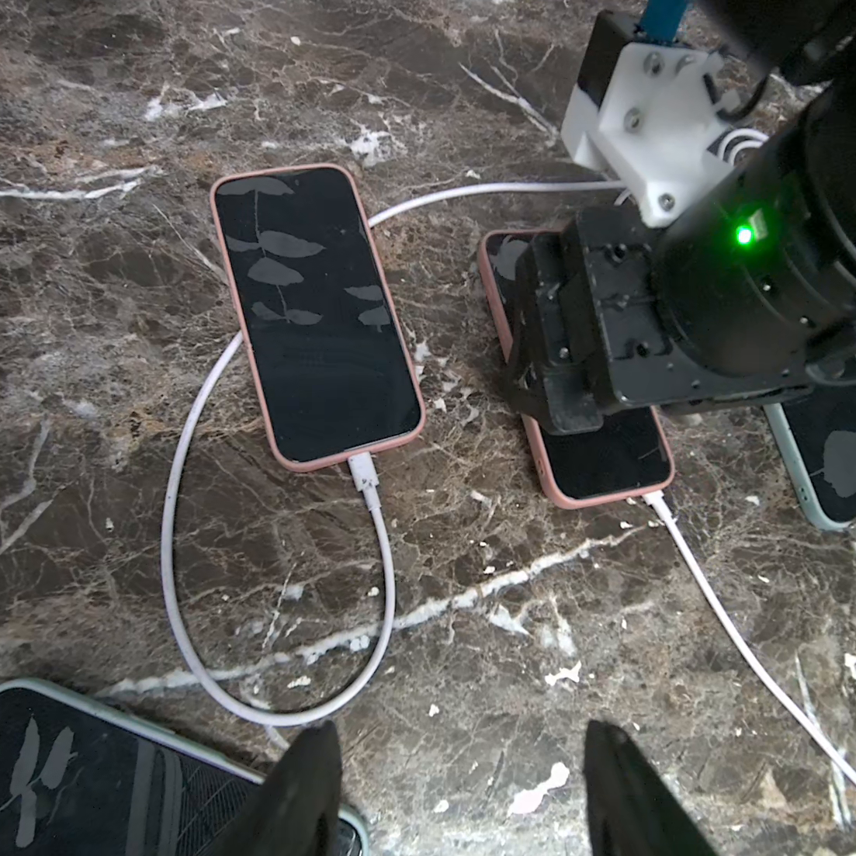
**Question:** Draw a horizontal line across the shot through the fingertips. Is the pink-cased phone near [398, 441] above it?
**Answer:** yes

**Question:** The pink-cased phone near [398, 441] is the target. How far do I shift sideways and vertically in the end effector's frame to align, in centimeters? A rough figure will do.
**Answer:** 3 centimetres to the left / 2 centimetres down

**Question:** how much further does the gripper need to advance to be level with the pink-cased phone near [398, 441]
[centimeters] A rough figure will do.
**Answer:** 16 centimetres

